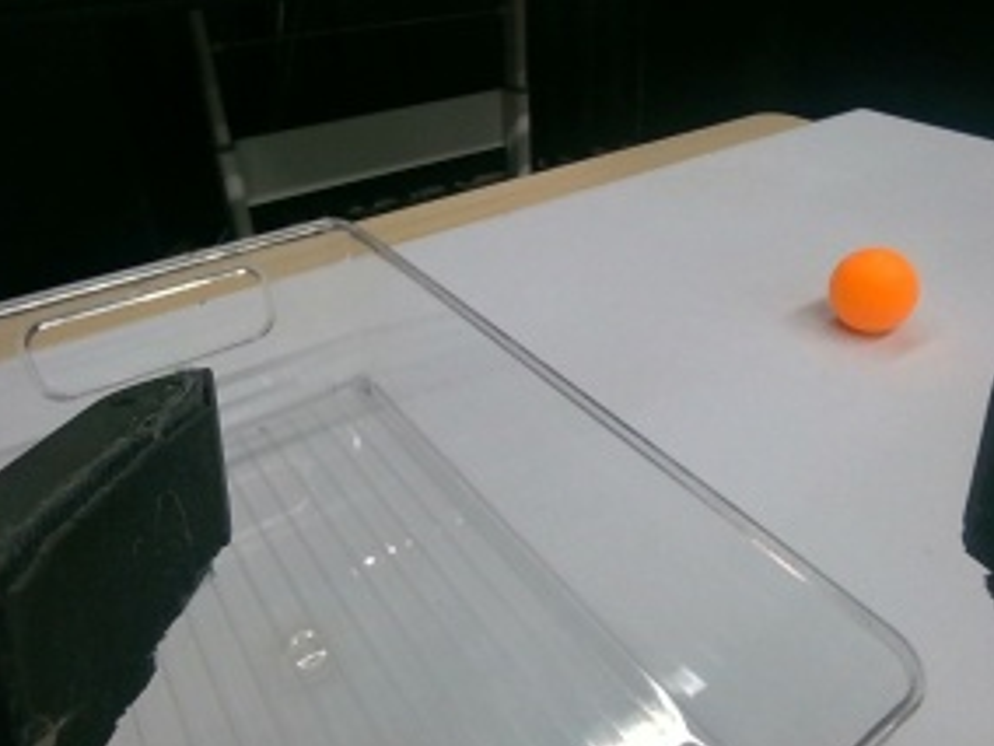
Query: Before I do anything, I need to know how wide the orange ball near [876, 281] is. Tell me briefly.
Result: The orange ball near [876, 281] has a width of 1.5 in.
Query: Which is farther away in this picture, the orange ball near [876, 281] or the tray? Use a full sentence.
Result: In this photo, of the orange ball near [876, 281] and the tray, the more distant one is the orange ball.
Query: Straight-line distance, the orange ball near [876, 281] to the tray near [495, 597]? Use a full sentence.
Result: The straight-line distance between the orange ball near [876, 281] and the tray near [495, 597] is 9.1 in.
